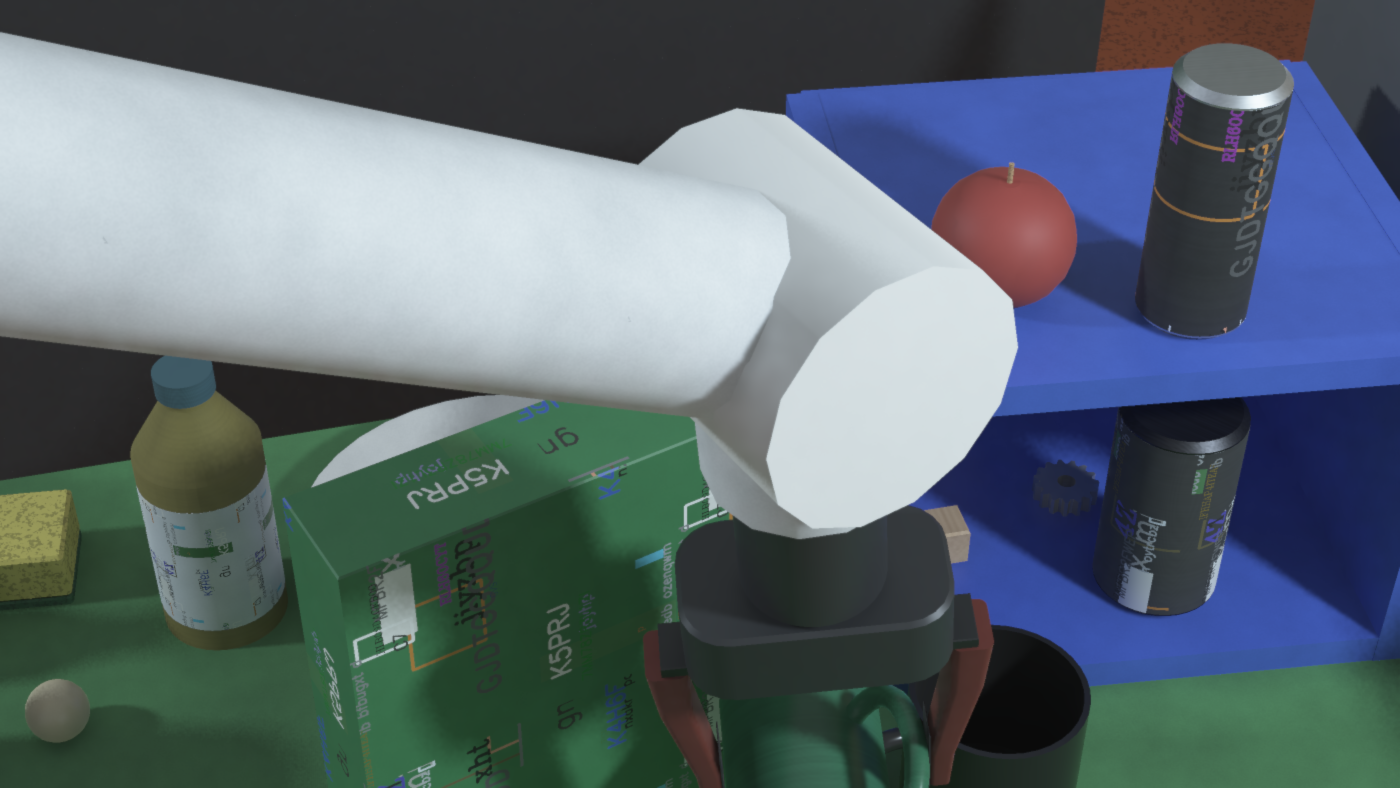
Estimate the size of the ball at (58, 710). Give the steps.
Real size ≈ 3.1 cm
Edges: (25, 710), (89, 710)
Size in the image = 89 - 25 = 64 px
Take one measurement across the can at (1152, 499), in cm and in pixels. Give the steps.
Real size ≈ 6.5 cm
Edges: (1104, 491), (1231, 512)
Size in the image = sqrt((1231 - 1104)^2 + (512 - 491)^2) = 129 px
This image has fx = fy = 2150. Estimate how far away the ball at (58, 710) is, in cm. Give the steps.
Distance from the camera = focal length * real size / size in the image = 2150 * 3.1 / 64 = 104.1 cm
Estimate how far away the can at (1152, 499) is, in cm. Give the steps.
Distance from the camera = focal length * real size / size in the image = 2150 * 6.5 / 129 = 108.3 cm
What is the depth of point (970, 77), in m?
1.65
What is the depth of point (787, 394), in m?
0.63
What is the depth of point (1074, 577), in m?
1.17
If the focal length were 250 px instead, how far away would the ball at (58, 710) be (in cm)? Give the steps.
Distance from the camera = focal length * real size / size in the image = 250 * 3.1 / 64 = 12.1 cm
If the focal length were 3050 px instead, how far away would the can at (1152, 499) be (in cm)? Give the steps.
Distance from the camera = focal length * real size / size in the image = 3050 * 6.5 / 129 = 153.7 cm
